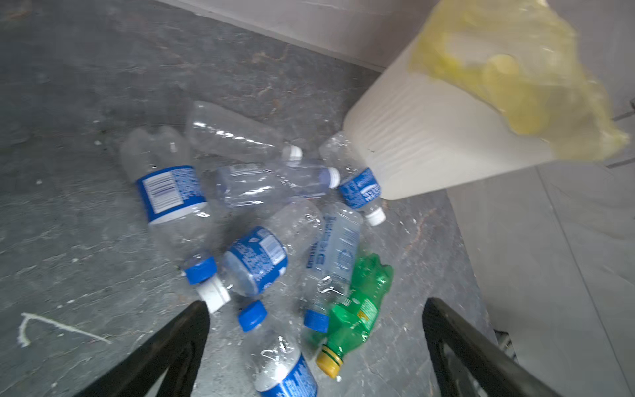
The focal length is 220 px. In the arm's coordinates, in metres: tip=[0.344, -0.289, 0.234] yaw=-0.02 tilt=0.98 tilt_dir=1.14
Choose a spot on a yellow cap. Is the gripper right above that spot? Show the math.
Yellow cap: at (329, 361)
Spot straight below the gripper: (228, 300)
Offset right in the picture ≈ 0.127 m
Offset up in the picture ≈ -0.066 m
Picture right, in the arm's axes = (cos(yaw), sin(yaw)) = (cos(-0.02), sin(-0.02)) = (1.000, -0.020)
Picture up, in the arm's axes = (-sin(yaw), cos(yaw)) = (0.020, 1.000)
Move = offset right × picture right + offset up × picture up = 0.127 × (1.000, -0.020) + (-0.066) × (0.020, 1.000) = (0.126, -0.069) m
Target = tip + move = (0.344, -0.289) + (0.126, -0.069) = (0.470, -0.358) m
Distance to move = √(0.126² + (-0.069)²) = 0.144 m
Lined up (within 0.02 m)? 0.144 ≥ 0.02, so no
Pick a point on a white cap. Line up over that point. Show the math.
White cap: at (212, 292)
Spot straight below the gripper: (228, 300)
Offset right in the picture ≈ -0.017 m
Offset up in the picture ≈ 0.007 m
Picture right, in the arm's axes = (cos(yaw), sin(yaw)) = (cos(-0.02), sin(-0.02)) = (1.000, -0.020)
Picture up, in the arm's axes = (-sin(yaw), cos(yaw)) = (0.020, 1.000)
Move = offset right × picture right + offset up × picture up = -0.017 × (1.000, -0.020) + 0.007 × (0.020, 1.000) = (-0.017, 0.007) m
Target = tip + move = (0.344, -0.289) + (-0.017, 0.007) = (0.327, -0.282) m
Distance to move = √((-0.017)² + 0.007²) = 0.018 m
Lined up before the move (within 0.02 m)? 0.018 < 0.02, so yes
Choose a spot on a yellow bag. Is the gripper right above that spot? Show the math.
Yellow bag: at (499, 47)
Spot straight below the gripper: (228, 300)
Offset right in the picture ≈ 0.175 m
Offset up in the picture ≈ 0.209 m
Picture right, in the arm's axes = (cos(yaw), sin(yaw)) = (cos(-0.02), sin(-0.02)) = (1.000, -0.020)
Picture up, in the arm's axes = (-sin(yaw), cos(yaw)) = (0.020, 1.000)
Move = offset right × picture right + offset up × picture up = 0.175 × (1.000, -0.020) + 0.209 × (0.020, 1.000) = (0.179, 0.205) m
Target = tip + move = (0.344, -0.289) + (0.179, 0.205) = (0.523, -0.084) m
Distance to move = √(0.179² + 0.205²) = 0.272 m
Lined up (within 0.02 m)? 0.272 ≥ 0.02, so no
